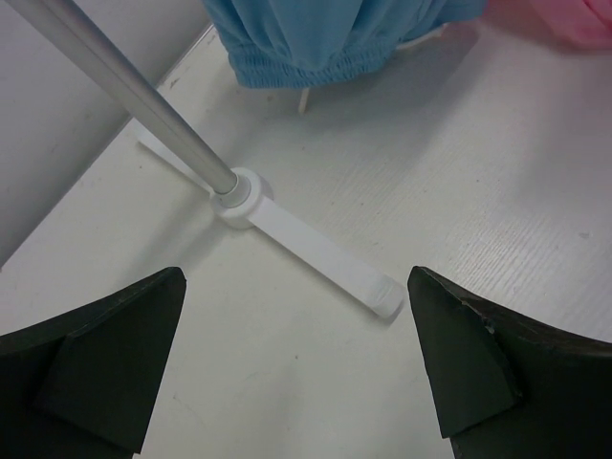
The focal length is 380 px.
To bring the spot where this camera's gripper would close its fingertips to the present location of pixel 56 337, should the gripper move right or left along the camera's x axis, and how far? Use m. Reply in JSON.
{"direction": "left", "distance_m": 0.049}

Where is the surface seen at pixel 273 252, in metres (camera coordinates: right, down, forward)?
(-0.034, 0.017, 0.354)

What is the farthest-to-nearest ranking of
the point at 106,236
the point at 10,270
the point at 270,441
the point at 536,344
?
the point at 10,270
the point at 106,236
the point at 270,441
the point at 536,344

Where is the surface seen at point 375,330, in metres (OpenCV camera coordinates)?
(0.054, 0.078, 0.303)

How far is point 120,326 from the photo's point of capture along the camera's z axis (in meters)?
0.102

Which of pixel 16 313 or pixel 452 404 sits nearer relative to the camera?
pixel 452 404

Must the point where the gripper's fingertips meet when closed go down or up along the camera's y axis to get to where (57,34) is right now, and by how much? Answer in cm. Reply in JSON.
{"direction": "up", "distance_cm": 11.6}

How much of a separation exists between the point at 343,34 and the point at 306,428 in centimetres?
30.7

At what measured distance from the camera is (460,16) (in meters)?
0.335

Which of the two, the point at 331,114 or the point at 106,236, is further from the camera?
the point at 106,236

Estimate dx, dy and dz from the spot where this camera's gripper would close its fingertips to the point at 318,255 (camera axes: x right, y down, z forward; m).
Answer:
(0.015, 0.002, 0.169)

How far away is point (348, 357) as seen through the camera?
303mm

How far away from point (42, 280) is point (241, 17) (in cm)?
37.8

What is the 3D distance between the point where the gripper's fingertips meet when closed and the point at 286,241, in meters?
0.184

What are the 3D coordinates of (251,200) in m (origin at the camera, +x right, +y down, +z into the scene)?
(-0.054, -0.032, 0.350)

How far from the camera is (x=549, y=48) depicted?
0.332m

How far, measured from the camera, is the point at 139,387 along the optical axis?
112 millimetres

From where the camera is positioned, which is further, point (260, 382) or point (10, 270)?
point (10, 270)

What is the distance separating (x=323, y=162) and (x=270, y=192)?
0.061 meters

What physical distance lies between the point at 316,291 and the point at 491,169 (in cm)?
18.2

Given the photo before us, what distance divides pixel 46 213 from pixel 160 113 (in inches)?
15.31

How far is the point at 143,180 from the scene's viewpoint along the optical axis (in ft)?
1.443

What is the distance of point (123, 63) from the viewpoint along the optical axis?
0.216m

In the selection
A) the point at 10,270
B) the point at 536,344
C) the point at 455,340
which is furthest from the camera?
the point at 10,270

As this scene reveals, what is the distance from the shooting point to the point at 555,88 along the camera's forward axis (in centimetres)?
31.9

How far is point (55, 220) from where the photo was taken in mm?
467

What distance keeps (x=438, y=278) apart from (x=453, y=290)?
0.043ft
